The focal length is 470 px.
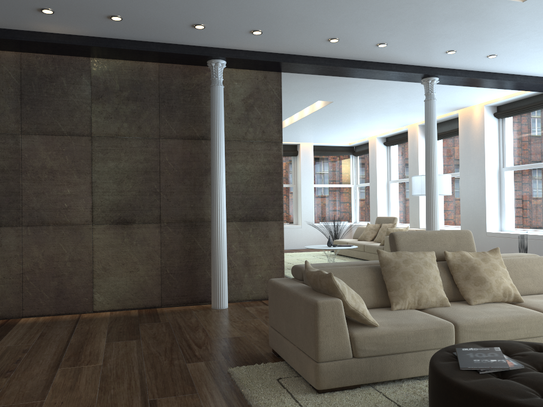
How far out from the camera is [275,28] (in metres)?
4.82

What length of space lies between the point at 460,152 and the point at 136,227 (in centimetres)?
664

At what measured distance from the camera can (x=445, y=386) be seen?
2167 mm

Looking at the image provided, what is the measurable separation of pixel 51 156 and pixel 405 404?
442 cm

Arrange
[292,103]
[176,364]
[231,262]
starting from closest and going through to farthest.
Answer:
[176,364] → [231,262] → [292,103]

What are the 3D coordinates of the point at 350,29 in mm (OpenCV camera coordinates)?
(817, -1802, 4880)

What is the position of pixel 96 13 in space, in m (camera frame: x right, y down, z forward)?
(-1.63, -1.77, 4.38)

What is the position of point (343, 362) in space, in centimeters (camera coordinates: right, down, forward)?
(44, 98, 289)

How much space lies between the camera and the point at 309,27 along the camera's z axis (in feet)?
15.7

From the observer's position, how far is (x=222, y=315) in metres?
5.10

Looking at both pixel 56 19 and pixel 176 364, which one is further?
pixel 56 19

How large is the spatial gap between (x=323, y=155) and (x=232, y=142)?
27.1ft

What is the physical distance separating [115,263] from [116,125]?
158 cm

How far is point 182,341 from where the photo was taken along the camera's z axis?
4127mm

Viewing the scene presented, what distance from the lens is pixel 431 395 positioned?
2322mm

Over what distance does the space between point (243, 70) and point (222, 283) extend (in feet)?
8.67

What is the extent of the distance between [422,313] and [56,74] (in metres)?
4.54

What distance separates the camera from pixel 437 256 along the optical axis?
391 centimetres

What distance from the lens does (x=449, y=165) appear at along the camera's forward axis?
1015 centimetres

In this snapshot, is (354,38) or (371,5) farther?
(354,38)

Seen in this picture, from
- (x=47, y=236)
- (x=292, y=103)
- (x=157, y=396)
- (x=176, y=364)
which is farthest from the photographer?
(x=292, y=103)

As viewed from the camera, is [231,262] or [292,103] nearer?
[231,262]

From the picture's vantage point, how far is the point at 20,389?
3.05 metres
